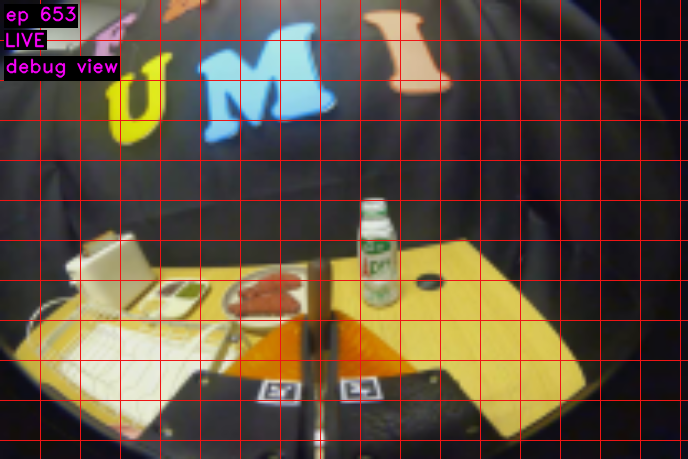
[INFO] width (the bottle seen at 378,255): 0.06 meters
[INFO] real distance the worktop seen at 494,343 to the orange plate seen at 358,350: 0.28 meters
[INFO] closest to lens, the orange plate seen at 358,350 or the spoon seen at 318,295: the orange plate
